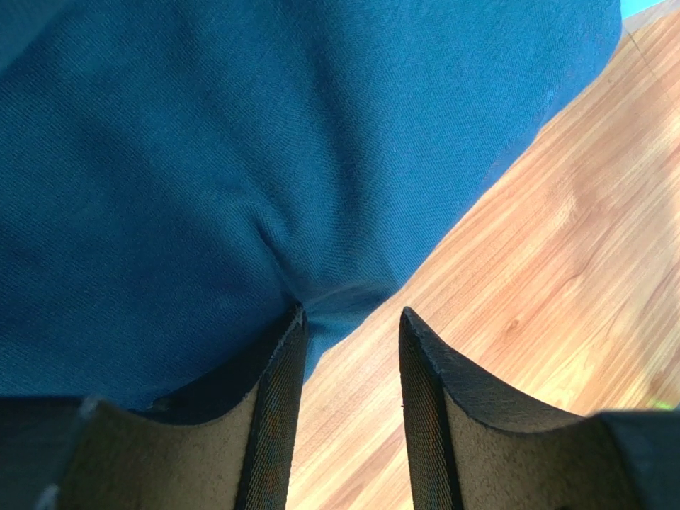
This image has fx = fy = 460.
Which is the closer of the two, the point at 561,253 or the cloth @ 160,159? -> The cloth @ 160,159.
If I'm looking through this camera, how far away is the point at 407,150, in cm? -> 14.4 cm.
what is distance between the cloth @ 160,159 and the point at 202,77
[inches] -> 0.9 in.
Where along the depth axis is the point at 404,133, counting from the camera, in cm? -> 14.1 cm.
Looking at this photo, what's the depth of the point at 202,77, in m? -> 0.117 m.
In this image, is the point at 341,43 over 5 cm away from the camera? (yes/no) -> Yes.
